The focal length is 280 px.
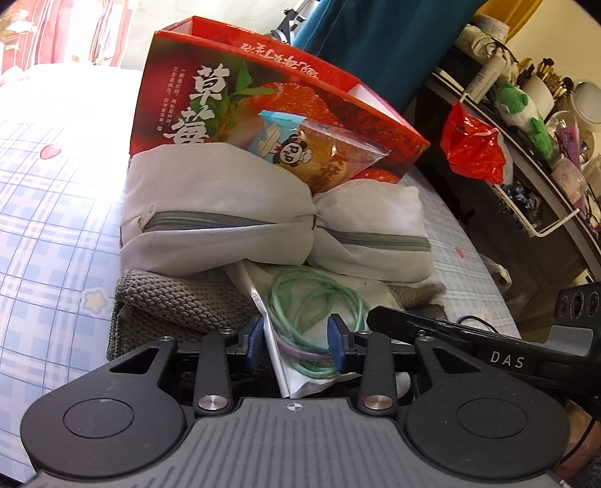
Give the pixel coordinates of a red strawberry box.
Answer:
(233,101)

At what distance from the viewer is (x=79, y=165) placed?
19.6 cm

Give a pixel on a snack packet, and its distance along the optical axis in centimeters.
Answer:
(319, 154), 20.6 centimeters

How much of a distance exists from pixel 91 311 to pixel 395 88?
64.4 centimetres

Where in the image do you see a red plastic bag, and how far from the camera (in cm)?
[473,146], 43.2 cm

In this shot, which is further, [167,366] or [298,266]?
[298,266]

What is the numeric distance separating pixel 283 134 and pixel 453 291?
1.061 ft

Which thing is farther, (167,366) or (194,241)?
(194,241)

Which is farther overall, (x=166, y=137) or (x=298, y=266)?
(x=166, y=137)

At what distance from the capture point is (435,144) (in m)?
0.761

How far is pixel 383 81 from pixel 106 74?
54.7 centimetres

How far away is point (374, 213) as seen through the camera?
225mm

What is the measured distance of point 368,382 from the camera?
6.9 cm

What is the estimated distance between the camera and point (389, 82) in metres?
0.501

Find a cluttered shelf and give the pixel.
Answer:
[544, 210]

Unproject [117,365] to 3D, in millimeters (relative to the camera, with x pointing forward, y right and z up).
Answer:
(70, -56, -35)

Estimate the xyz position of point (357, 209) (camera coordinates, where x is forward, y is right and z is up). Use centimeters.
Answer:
(22.2, 5.0, 3.6)

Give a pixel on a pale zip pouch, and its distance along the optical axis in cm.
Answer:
[225,210], 16.7 cm

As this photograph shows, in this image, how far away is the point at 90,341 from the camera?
0.128 metres

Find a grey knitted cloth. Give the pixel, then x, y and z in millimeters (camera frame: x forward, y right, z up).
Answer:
[180,300], at (144, -63, -26)

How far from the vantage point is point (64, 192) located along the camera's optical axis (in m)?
0.173

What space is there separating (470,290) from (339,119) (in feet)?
1.115

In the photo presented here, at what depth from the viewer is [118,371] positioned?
0.226 ft
